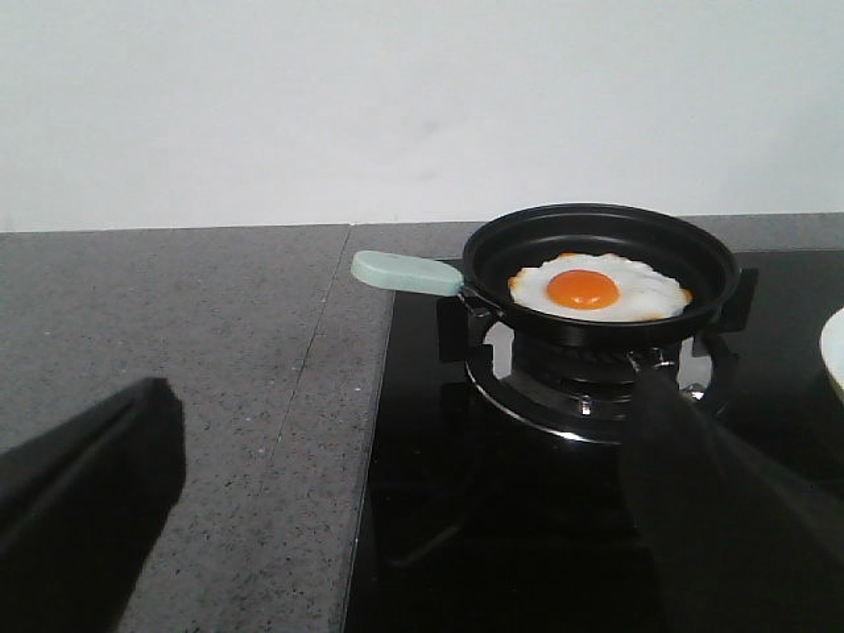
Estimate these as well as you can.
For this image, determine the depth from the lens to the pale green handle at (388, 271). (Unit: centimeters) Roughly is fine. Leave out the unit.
34
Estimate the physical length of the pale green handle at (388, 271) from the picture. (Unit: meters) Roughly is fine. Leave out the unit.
0.06
